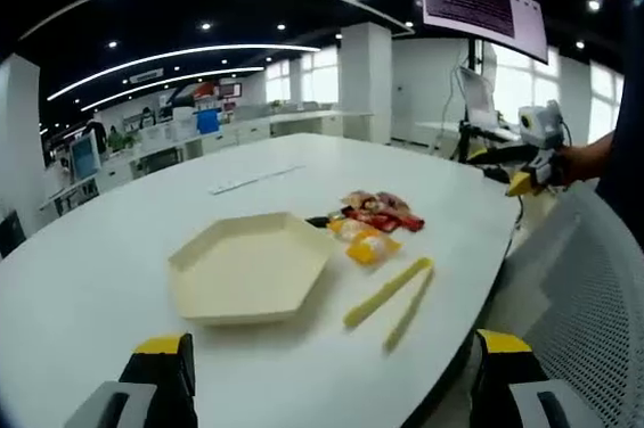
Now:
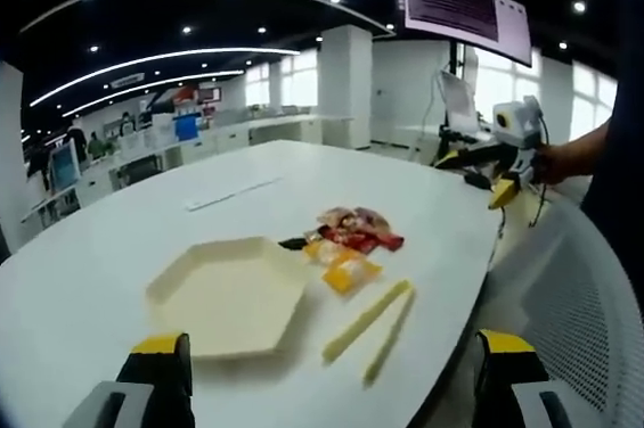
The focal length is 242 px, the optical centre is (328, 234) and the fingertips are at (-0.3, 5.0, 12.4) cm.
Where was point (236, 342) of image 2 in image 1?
[257, 305]
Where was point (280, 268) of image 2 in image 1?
[304, 241]
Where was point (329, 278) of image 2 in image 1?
[352, 252]
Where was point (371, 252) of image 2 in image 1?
[392, 231]
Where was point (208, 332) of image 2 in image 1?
[228, 298]
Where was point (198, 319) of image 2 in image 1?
[220, 286]
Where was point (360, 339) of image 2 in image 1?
[381, 309]
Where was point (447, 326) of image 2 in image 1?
[465, 301]
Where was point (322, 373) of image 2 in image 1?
[341, 340]
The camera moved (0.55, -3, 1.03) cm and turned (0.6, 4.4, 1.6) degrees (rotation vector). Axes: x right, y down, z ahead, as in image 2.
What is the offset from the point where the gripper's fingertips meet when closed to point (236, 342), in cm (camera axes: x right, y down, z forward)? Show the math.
In image 1: (257, 305)
Lens distortion: too large to triangulate
Depth ≈ 21.9 cm
Right of the camera ≈ -9.5 cm
Down from the camera ≈ 11.2 cm
From the fingertips = (right, down, depth) - fingertips = (-9.5, 11.2, 21.9) - (-0.3, 5.0, 12.4) = (-9.2, 6.2, 9.5) cm
Would the fingertips close on that exact spot? no
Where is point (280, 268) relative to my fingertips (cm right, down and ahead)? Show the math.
In image 1: (304, 241)
Lens distortion: small
Corrected for the turn = (304, 241) rotated by (-0.6, -4.4, -1.6) degrees = (285, 245)
Shift in y = 245 - 268 = -23 px
Pixels from centre = 245 - 234 = 11 px
Depth = (focal length * move down - pixels from centre * move ahead) / shift = (242 * (-3) - 11 * 1.03) / (-23) = (-726 - 11.33) / (-23) = -737.33 / (-23) = 32.1 cm
Right of the camera = (x - centre x) * depth / focal length = (280 - 328) * 32.1 / 242 = -6.4 cm
Down from the camera = (y - centre y) * depth / focal length = (268 - 234) * 32.1 / 242 = 4.5 cm
From the fingertips = (right, down, depth) - fingertips = (-6.4, 4.5, 32.1) - (-0.3, 5.0, 12.4) = (-6.1, -0.5, 19.7) cm
Would the fingertips close on that exact spot? no
